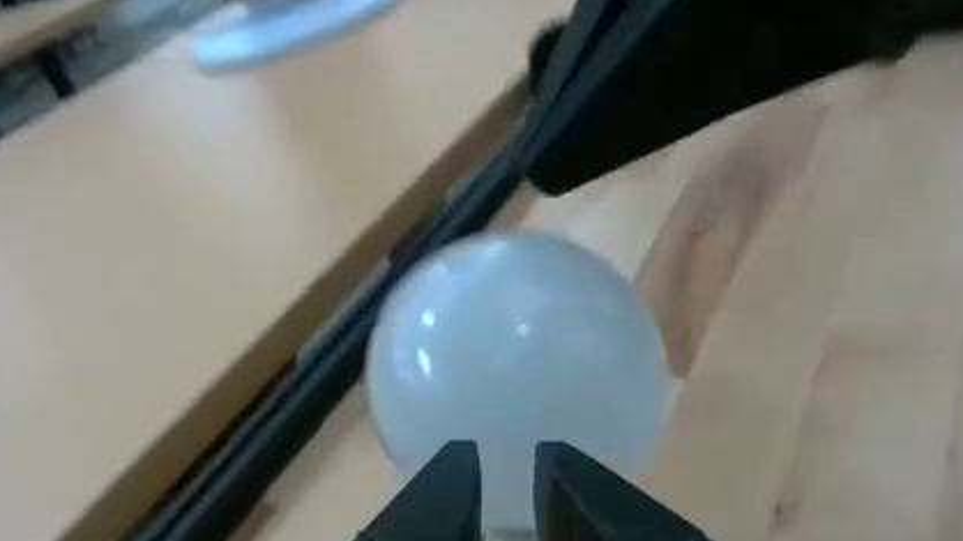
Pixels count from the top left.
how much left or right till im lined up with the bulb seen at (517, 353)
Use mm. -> right 3
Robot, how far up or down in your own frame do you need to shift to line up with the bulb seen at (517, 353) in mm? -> up 11
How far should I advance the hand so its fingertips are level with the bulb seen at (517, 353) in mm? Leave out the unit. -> 19
